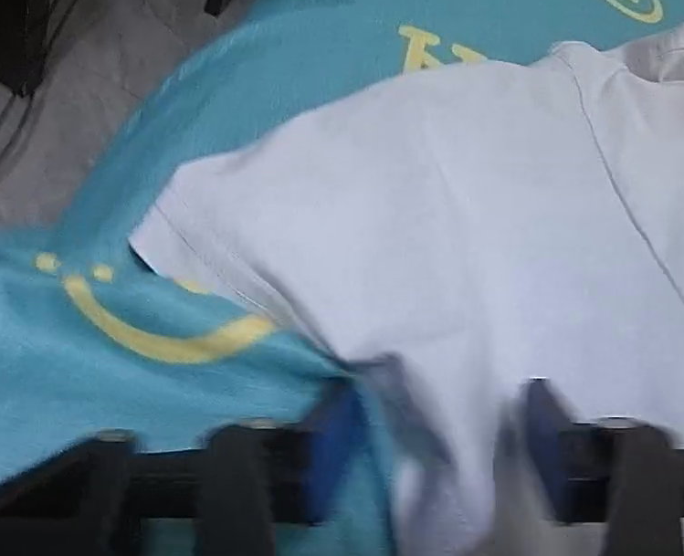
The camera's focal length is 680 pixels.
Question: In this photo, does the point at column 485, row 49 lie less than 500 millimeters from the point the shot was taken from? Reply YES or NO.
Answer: YES

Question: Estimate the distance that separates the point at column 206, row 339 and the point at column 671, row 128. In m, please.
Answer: approx 0.242 meters

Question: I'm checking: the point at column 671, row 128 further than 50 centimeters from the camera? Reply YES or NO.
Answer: NO

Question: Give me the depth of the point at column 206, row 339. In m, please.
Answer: I'd say 0.176 meters.

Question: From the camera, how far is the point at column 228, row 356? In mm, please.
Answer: I'd say 176 millimeters.

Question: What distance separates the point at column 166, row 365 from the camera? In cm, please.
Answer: The depth is 17.3 centimeters.

